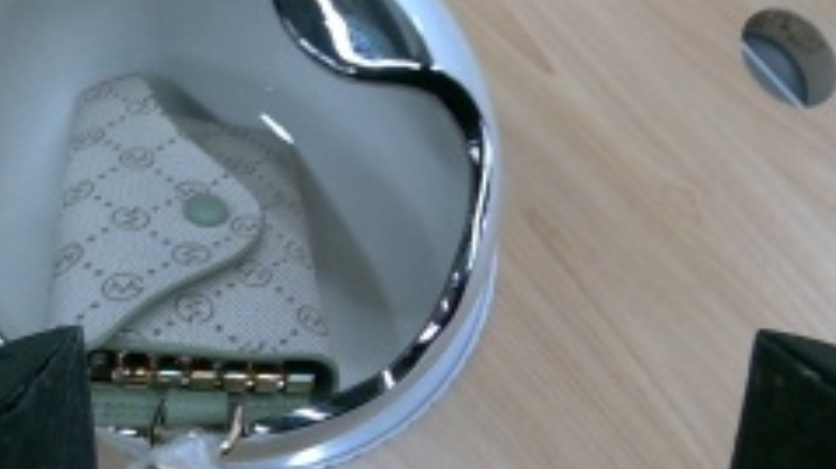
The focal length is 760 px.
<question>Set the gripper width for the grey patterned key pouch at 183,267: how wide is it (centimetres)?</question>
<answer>I'd put it at 6.2 centimetres.</answer>
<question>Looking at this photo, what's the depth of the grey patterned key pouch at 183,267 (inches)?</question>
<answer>Roughly 6.4 inches from the viewpoint.</answer>
